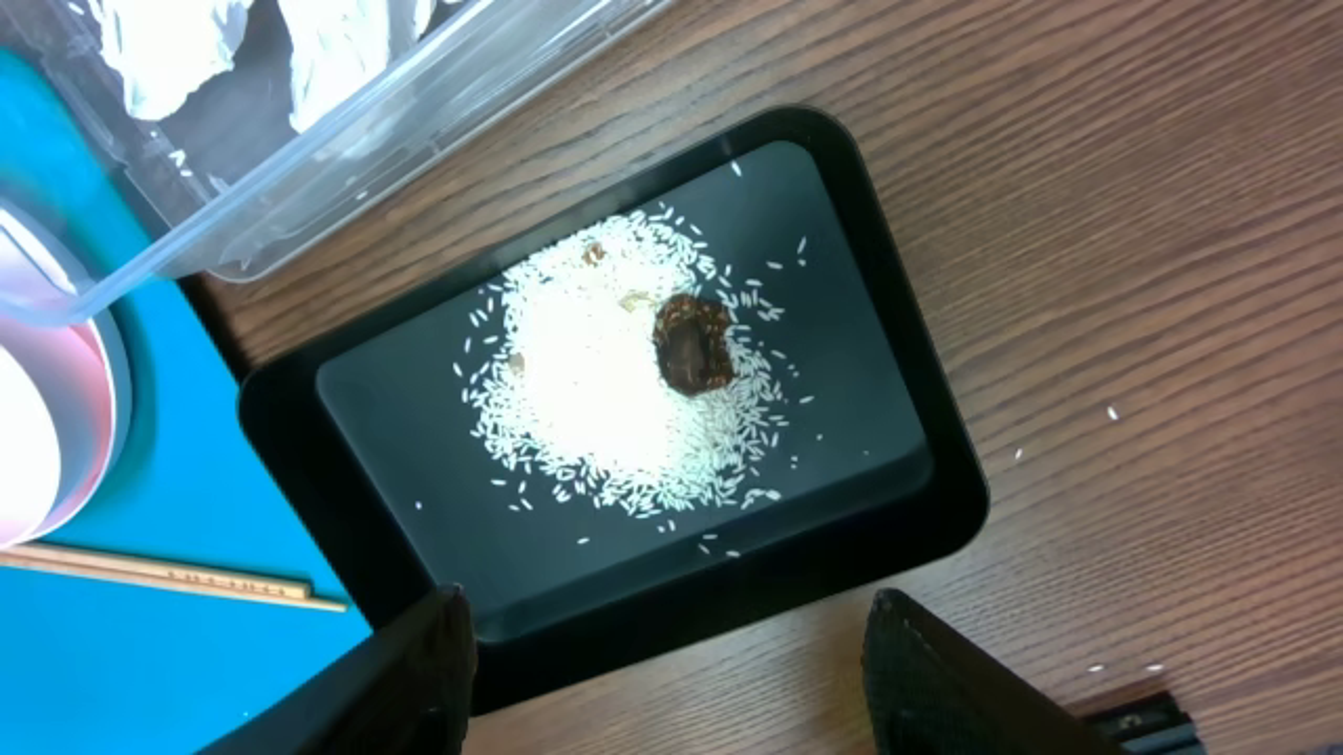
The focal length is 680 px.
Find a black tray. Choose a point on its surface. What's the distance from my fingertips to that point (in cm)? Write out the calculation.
Where the fingertips would meet: at (664, 624), depth ≈ 9.5 cm
Black tray: at (865, 525), depth ≈ 31.1 cm
Forward = object depth − fingertip depth = 31.1 − 9.5 = 21.6 cm
Right of the fingertips ≈ 9.2 cm
Down from the fingertips ≈ 3.4 cm
Distance = √(forward² + right² + down²) = √(21.6² + 9.2² + 3.4²) = 23.7 cm
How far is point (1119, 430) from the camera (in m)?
0.296
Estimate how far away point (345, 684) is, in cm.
6.5
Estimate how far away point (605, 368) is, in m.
0.304
